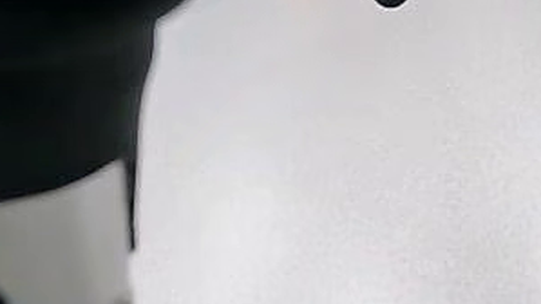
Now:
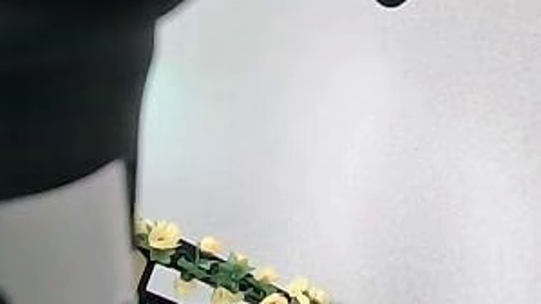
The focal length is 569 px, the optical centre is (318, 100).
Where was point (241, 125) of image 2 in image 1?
hidden
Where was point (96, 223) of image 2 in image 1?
on the gripper
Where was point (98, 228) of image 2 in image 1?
on the gripper
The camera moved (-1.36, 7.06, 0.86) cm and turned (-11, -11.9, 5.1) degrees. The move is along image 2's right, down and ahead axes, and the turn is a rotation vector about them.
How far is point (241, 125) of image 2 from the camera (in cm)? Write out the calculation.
Match in image 1: hidden, so can't triangulate
Depth by eye ≈ 110.3 cm
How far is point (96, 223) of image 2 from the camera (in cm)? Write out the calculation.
Match in image 1: it moves with the camera, so can't triangulate
Depth by eye ≈ 6.5 cm
